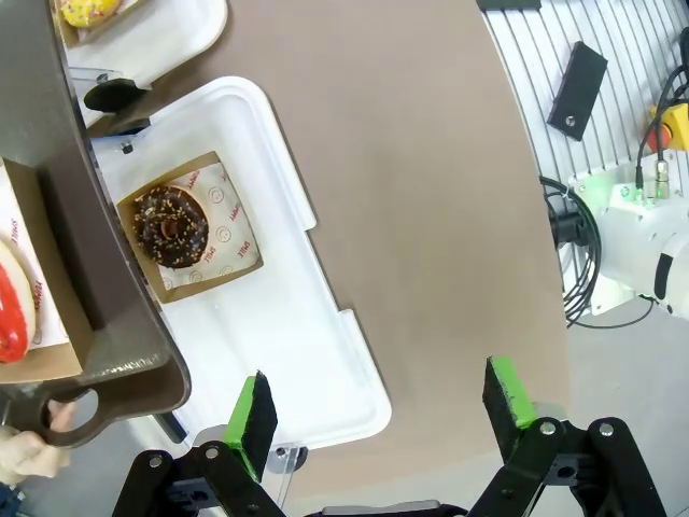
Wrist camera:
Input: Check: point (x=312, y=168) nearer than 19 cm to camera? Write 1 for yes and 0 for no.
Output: 0
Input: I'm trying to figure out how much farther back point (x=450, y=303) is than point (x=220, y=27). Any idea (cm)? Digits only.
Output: 10.9
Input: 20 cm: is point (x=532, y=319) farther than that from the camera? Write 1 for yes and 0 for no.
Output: 1
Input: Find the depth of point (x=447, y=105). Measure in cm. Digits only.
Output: 37.3
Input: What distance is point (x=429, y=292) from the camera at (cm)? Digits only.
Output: 43.7
